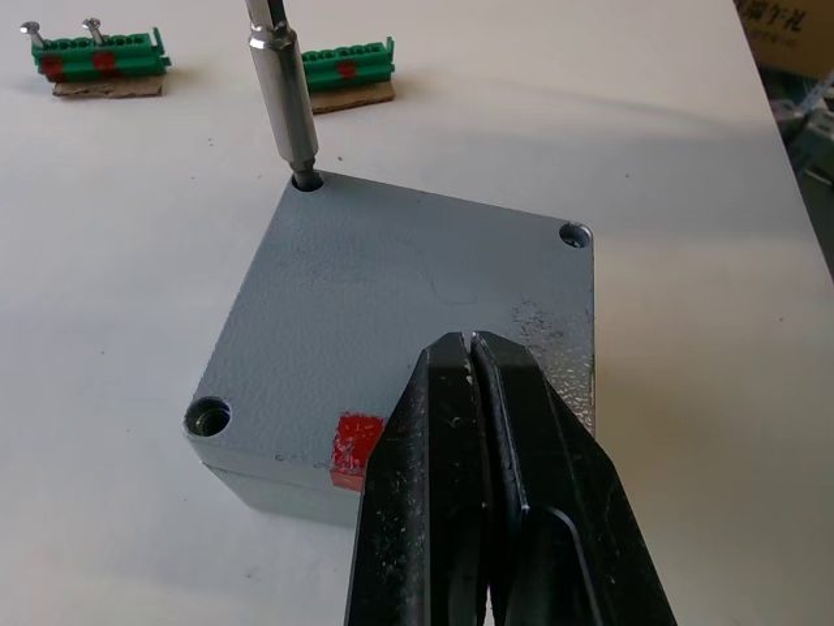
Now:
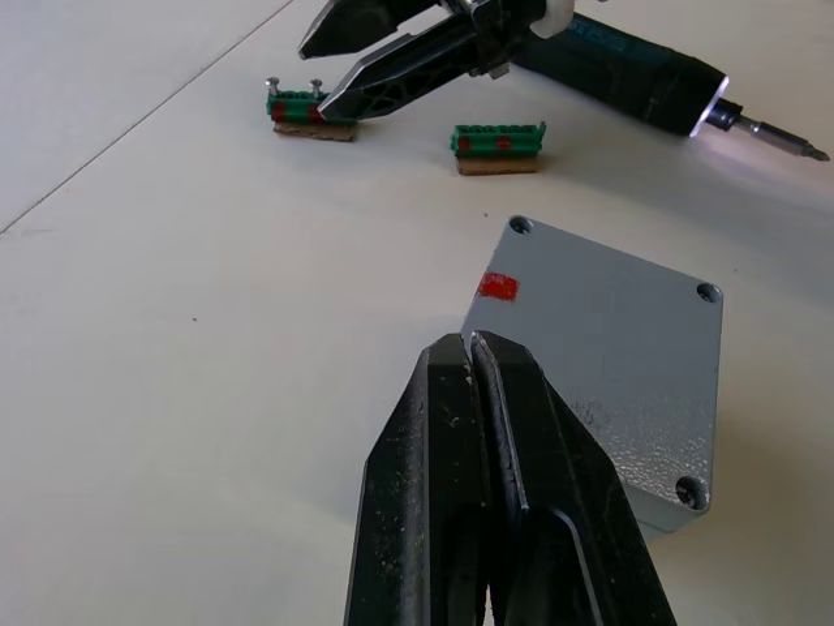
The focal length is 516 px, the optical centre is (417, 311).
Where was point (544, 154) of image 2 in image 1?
[398, 76]
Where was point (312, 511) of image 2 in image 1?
[166, 576]
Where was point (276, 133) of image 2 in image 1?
[59, 97]
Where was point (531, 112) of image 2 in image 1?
[373, 27]
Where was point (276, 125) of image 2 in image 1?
[57, 87]
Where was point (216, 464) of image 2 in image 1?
[24, 549]
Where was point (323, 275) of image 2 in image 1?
[144, 268]
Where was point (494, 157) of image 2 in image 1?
[340, 88]
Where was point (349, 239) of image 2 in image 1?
[173, 216]
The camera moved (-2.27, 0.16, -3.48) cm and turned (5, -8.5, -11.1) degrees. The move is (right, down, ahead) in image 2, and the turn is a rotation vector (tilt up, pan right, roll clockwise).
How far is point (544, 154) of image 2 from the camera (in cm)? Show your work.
Match in image 1: (398, 76)
Lens distortion: small
With the camera's turn undone = (398, 76) rotated by (-5, 8.5, 11.1) degrees = (514, 134)
Disparity in x = 514 - 544 = -30 px
Pixels from centre = 514 - 417 = 97 px
Depth = (focal length × move right - pixels from centre × move ahead) / disparity = (516 × (-2.27) - 97 × (-3.48)) / (-30) = (-1171.32 - (-337.56)) / (-30) = -833.76 / (-30) = 27.8 cm
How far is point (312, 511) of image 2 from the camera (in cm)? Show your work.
Match in image 1: (166, 576)
Lens distortion: small
With the camera's turn undone = (166, 576) rotated by (-5, 8.5, 11.1) degrees = (198, 569)
Disparity in x = 198 - 312 = -114 px
Pixels from centre = 198 - 417 = -219 px
Depth = (focal length × move right - pixels from centre × move ahead) / disparity = (516 × (-2.27) - (-219) × (-3.48)) / (-114) = (-1171.32 - 762.12) / (-114) = -1933.44 / (-114) = 17.0 cm
